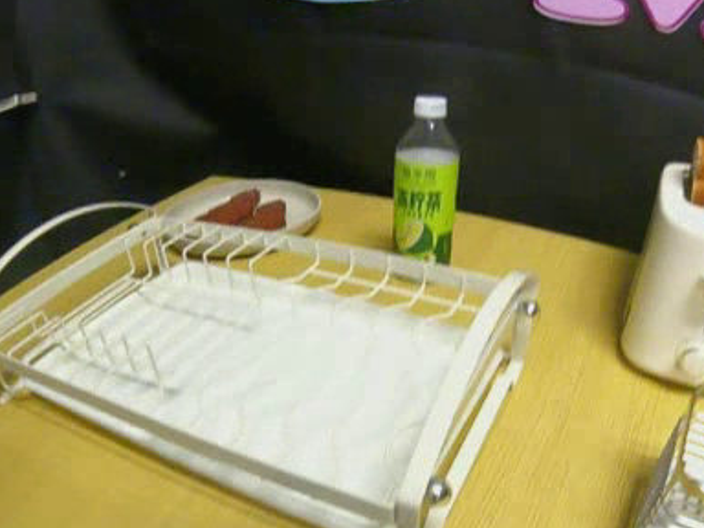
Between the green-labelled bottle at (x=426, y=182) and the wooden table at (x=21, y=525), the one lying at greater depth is the green-labelled bottle.
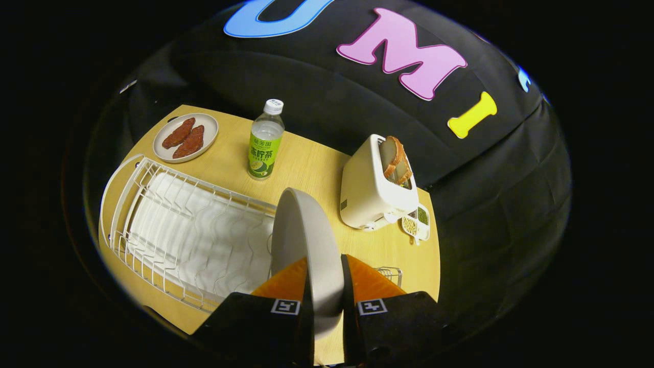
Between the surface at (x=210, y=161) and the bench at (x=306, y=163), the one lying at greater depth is the bench at (x=306, y=163).
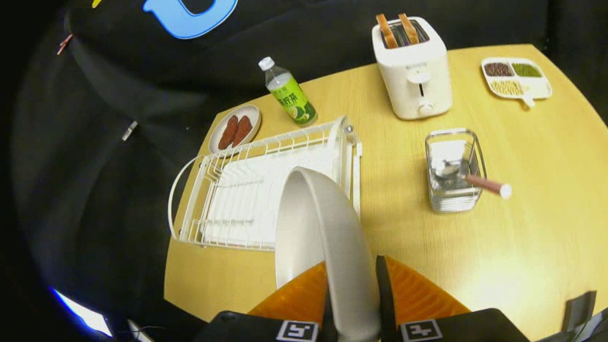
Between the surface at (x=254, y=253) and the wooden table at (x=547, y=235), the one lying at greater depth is the surface at (x=254, y=253).
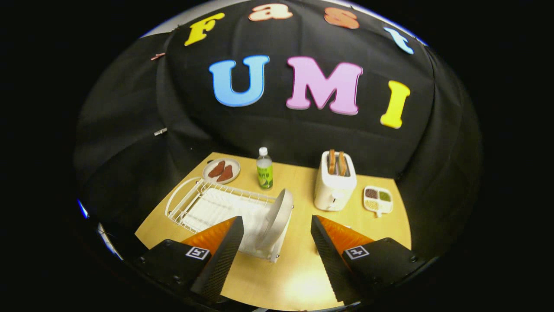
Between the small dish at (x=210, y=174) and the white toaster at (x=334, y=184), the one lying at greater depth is the small dish.
